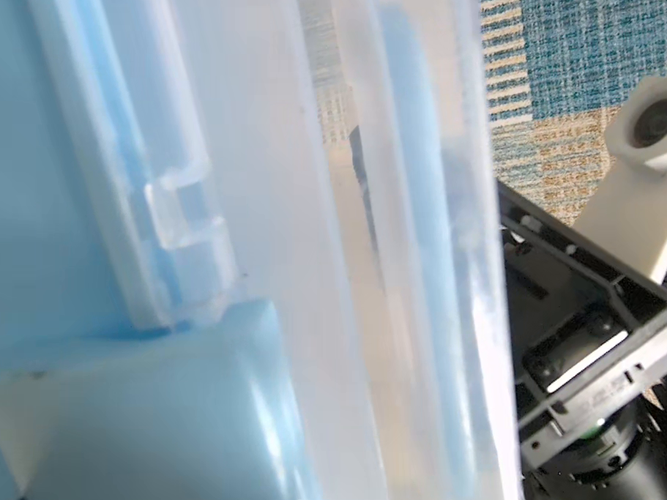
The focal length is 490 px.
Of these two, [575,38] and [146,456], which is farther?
[575,38]

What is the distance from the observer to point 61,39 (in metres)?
0.065

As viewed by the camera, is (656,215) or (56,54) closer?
(56,54)

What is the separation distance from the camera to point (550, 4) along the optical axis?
1.760 ft

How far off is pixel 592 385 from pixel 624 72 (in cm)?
48.2

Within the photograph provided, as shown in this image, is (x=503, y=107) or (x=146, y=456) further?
(x=503, y=107)

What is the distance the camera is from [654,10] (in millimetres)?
516

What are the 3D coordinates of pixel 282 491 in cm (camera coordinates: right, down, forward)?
(-0.8, 3.5, 7.6)

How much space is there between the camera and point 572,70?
1.779 feet

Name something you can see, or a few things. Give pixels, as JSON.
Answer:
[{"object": "blue latch", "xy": [162, 452]}]

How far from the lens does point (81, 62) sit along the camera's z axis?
0.066 m

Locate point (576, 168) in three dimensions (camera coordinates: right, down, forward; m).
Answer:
(0.260, -0.083, 0.558)

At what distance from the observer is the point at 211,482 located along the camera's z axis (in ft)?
0.244

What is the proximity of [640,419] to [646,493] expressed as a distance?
2.9 centimetres

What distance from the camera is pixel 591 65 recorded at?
537 millimetres

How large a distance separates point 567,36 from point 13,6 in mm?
582

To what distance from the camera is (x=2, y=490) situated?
3.47 inches

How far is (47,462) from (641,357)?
0.160 m
